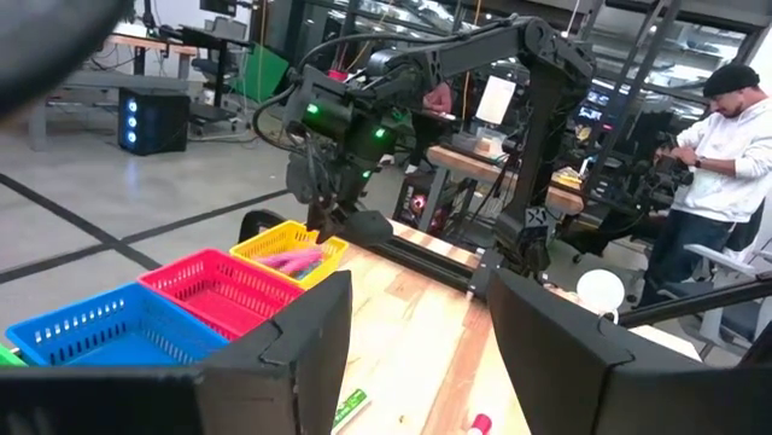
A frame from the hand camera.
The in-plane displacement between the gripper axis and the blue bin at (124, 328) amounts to 28.7 cm to the left and 18.8 cm down.
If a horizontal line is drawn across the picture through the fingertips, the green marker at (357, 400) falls below it.
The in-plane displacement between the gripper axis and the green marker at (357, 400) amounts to 4.4 cm to the left and 26.4 cm down.
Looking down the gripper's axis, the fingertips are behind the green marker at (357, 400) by 22.7 cm.
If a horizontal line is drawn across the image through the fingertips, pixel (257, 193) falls above it.
